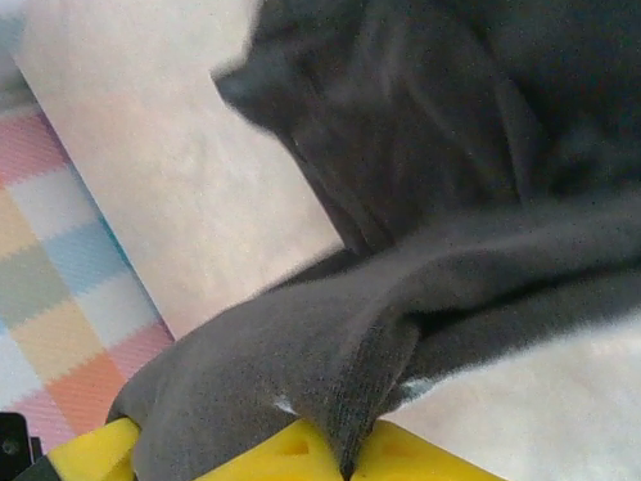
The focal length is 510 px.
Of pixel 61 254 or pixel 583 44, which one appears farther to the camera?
pixel 61 254

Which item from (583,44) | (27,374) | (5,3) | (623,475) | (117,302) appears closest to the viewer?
(583,44)

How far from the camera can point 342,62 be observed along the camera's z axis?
29.1cm

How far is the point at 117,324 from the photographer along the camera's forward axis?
0.739 metres

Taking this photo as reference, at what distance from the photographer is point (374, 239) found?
33.7 cm

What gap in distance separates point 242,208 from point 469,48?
269mm

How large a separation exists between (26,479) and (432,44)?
275mm

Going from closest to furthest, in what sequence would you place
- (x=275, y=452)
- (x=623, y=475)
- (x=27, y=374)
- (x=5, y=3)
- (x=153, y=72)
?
(x=275, y=452) → (x=623, y=475) → (x=153, y=72) → (x=5, y=3) → (x=27, y=374)

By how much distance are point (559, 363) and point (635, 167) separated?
137 mm

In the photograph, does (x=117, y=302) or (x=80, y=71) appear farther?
(x=117, y=302)

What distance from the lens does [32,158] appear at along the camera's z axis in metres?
0.727

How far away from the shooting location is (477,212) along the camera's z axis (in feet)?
0.883

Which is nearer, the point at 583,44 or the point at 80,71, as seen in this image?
the point at 583,44

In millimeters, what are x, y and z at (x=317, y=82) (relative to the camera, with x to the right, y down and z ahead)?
(-1, -95, 308)

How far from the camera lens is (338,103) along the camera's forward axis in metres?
0.302

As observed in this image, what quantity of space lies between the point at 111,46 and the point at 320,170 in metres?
0.283

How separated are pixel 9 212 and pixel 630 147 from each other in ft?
2.411

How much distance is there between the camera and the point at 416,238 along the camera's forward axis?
298 mm

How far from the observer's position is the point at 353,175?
326 mm

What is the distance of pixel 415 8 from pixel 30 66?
58.2 cm

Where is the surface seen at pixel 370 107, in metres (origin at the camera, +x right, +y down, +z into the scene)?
(0.029, -0.075, 0.288)

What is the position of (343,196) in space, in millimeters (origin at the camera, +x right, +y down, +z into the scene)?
(16, -30, 341)

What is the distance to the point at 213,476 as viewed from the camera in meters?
0.069
